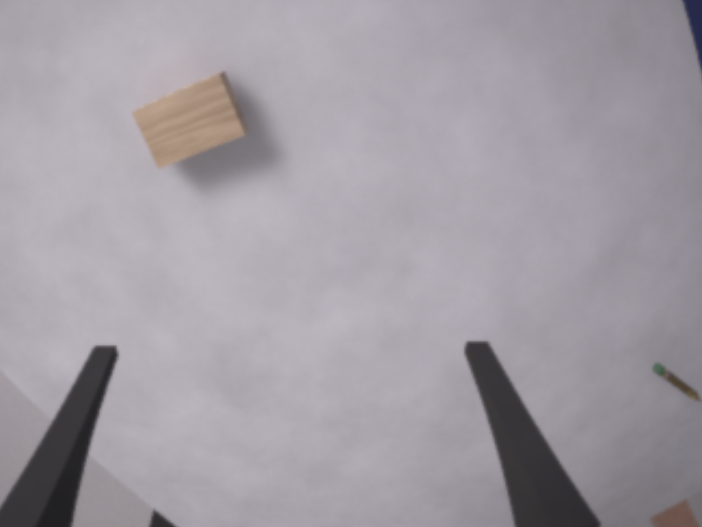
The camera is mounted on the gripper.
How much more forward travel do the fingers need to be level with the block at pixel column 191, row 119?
Roughly 0.123 meters

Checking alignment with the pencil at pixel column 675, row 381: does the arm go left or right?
Right

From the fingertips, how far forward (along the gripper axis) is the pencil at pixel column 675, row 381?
Roughly 0.107 meters

